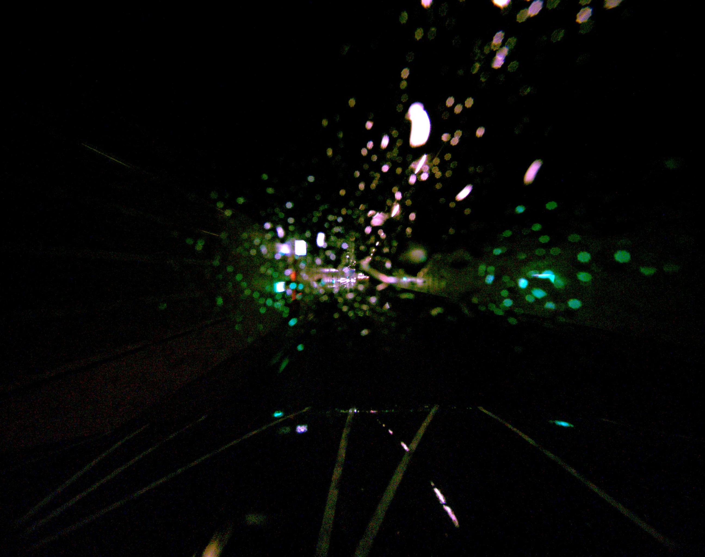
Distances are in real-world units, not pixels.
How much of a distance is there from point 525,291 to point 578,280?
226 centimetres

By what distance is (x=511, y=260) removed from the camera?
9.93m

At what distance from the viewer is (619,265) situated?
228 inches

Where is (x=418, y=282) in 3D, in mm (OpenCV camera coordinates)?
(6689, 136, 25574)

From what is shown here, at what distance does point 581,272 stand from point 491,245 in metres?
4.80

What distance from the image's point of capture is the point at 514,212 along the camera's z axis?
964 cm

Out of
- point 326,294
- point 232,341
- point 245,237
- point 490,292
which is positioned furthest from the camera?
point 326,294

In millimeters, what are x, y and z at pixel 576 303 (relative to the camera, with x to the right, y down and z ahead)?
(6278, 620, 6987)

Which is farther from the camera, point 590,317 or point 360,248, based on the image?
point 360,248

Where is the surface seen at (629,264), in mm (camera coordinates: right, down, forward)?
(6212, -369, 5583)

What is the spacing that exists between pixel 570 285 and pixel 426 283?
15.3 metres

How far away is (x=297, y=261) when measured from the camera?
36.3ft

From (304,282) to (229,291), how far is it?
24.7ft

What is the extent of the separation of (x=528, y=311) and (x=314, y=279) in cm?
1115

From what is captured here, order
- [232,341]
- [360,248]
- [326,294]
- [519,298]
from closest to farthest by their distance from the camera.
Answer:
1. [232,341]
2. [519,298]
3. [326,294]
4. [360,248]

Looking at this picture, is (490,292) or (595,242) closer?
(595,242)

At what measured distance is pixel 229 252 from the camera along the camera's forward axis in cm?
499

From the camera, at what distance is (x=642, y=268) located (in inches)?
210

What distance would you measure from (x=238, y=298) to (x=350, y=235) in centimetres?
1464

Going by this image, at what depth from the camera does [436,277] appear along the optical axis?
19567 mm

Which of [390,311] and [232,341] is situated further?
[390,311]

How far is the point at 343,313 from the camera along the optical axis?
39.8 ft

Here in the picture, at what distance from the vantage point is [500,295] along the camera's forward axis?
422 inches
